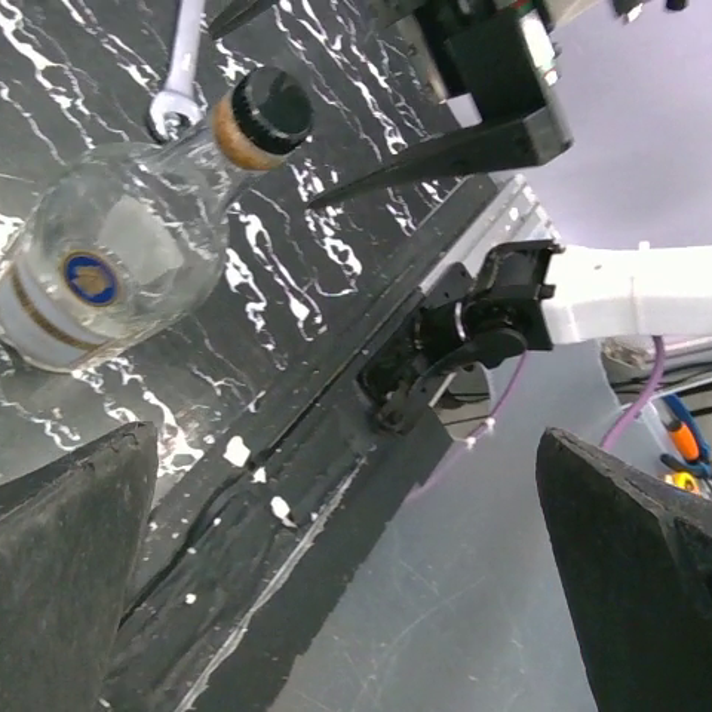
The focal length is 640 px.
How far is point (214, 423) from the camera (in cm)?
46.3
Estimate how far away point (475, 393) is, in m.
0.66
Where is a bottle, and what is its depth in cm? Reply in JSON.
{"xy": [114, 260], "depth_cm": 28.0}
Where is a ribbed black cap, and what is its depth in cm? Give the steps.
Position in the image: (272, 110)
Edges: (243, 80), (304, 141)
Size in the image = sqrt((304 - 243)**2 + (141 - 80)**2) = 86 px
True size ~ 2.9 cm
Distance from the camera = focal length * true size / size in the image = 640 * 2.9 / 86 = 21.6 cm
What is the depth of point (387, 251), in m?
0.62
